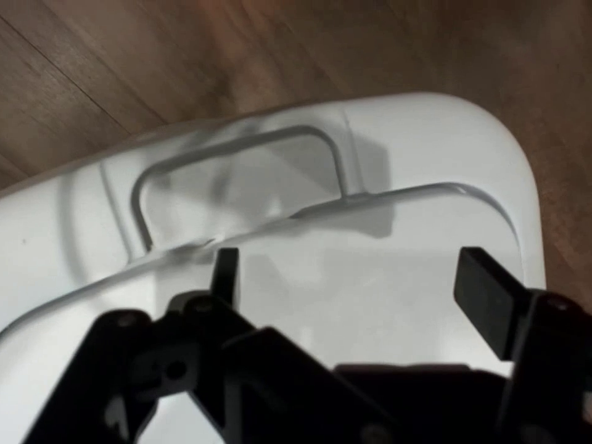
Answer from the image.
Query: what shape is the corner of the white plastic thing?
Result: smoothly rounded
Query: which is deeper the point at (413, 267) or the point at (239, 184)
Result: the point at (413, 267)
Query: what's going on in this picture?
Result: a black gripper is held over a smooth white plastic object with a raised rim, with a brown wood-look surface beyond it.
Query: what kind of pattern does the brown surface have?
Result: it has a wood grain look with thin dark seam lines.
